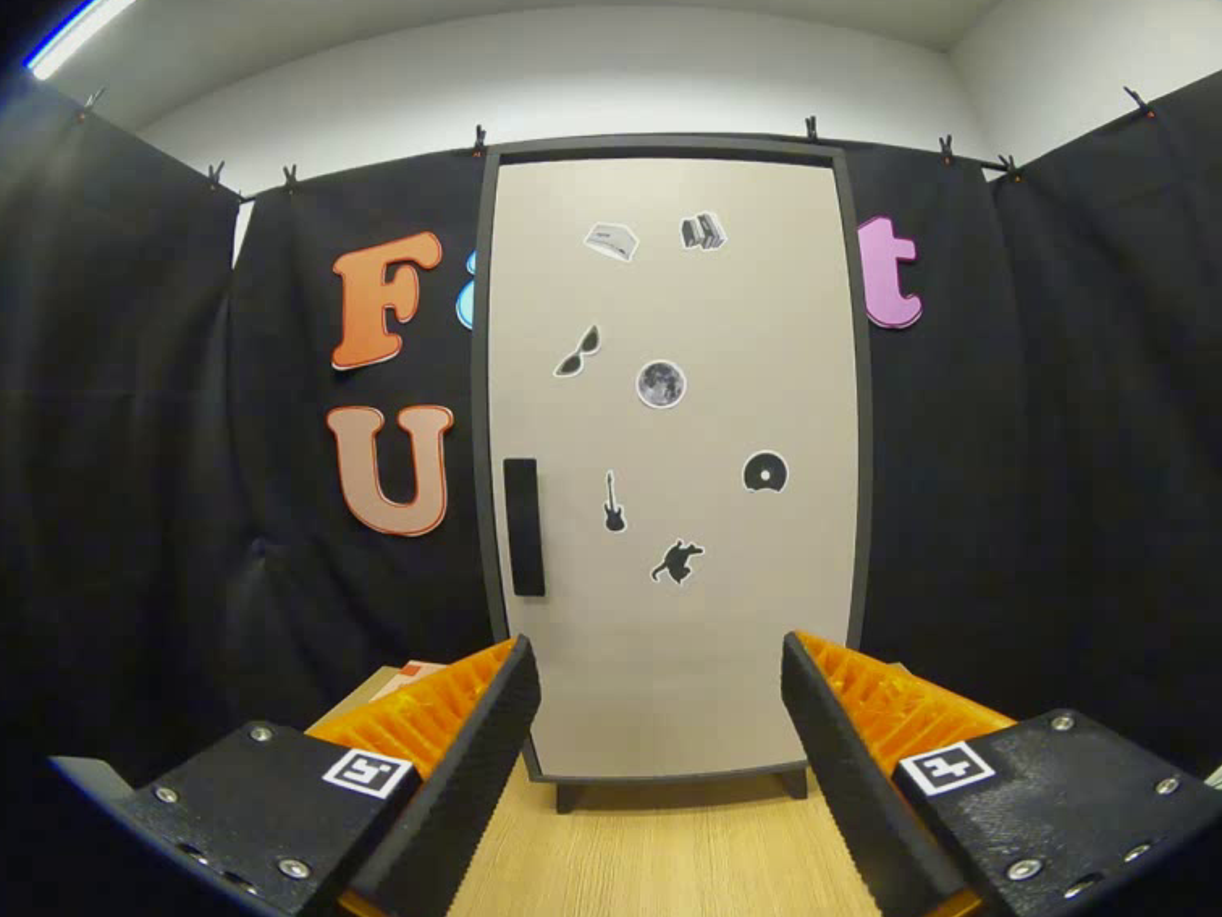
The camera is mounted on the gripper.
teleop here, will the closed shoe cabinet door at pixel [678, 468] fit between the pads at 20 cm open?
No.
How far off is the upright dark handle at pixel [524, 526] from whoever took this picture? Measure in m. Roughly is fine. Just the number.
0.47
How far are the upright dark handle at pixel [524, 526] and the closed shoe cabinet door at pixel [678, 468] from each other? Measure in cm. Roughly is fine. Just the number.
15
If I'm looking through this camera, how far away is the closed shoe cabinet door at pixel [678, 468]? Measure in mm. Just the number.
478
